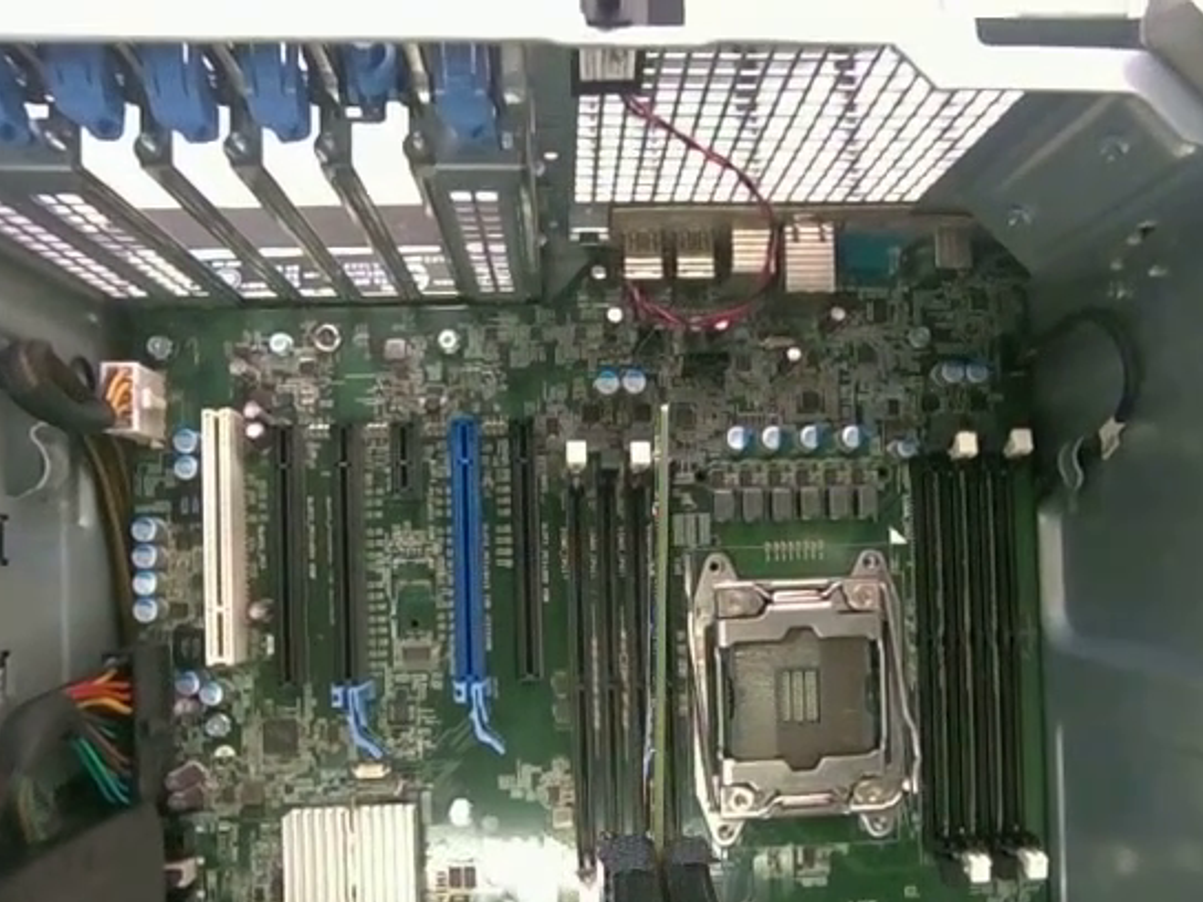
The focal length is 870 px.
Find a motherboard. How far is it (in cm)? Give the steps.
Position in the image: (514, 586)
Edges: (175, 655), (1034, 625)
Span in the image = sqrt((1034 - 175)^2 + (655 - 625)^2) = 860 px
Actual span ≈ 30.5 cm
Depth = focal length * actual span / span in the image = 870 * 30.5 / 860 = 30.9 cm
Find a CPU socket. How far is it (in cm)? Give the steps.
Position in the image: (803, 724)
Edges: (794, 581), (811, 815)
Span in the image = sqrt((811 - 794)^2 + (815 - 581)^2) = 235 px
Actual span ≈ 8.3 cm
Depth = focal length * actual span / span in the image = 870 * 8.3 / 235 = 30.7 cm
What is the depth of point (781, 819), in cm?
31.1
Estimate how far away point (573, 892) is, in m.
0.307
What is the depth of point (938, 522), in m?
0.317
